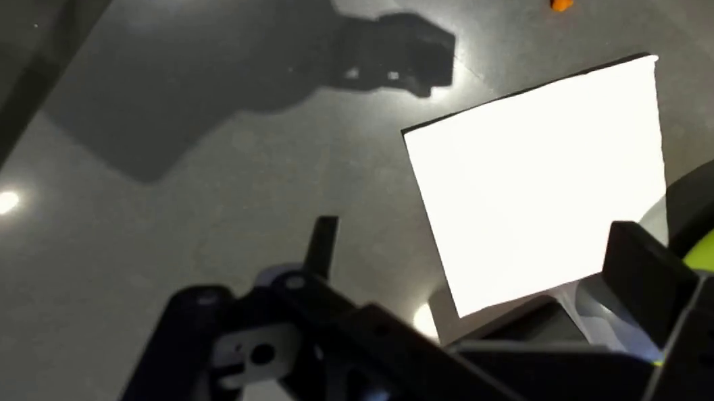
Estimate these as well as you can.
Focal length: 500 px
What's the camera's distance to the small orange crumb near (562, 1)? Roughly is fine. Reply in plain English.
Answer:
From where the picture was taken, the small orange crumb near (562, 1) is about 273mm away.
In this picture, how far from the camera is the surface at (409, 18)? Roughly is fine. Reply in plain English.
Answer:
The surface at (409, 18) sits 280mm from the camera.
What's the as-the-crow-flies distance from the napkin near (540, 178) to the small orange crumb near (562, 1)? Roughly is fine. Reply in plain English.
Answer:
The actual distance between the napkin near (540, 178) and the small orange crumb near (562, 1) is close to 111mm.
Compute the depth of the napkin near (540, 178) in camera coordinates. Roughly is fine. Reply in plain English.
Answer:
The napkin near (540, 178) is at a depth of 322mm.
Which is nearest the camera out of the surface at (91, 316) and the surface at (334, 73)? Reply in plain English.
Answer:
Of the surface at (334, 73) and the surface at (91, 316), the one nearer the lens is the surface at (334, 73).
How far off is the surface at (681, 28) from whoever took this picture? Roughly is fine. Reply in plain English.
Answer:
The z-distance from the camera to the surface at (681, 28) is 286mm.
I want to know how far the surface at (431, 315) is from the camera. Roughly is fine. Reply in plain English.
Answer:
The surface at (431, 315) appears at a camera distance of 365mm.
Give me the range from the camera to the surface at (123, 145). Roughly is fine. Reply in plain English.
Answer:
In camera coordinates, the surface at (123, 145) has a depth of 304mm.
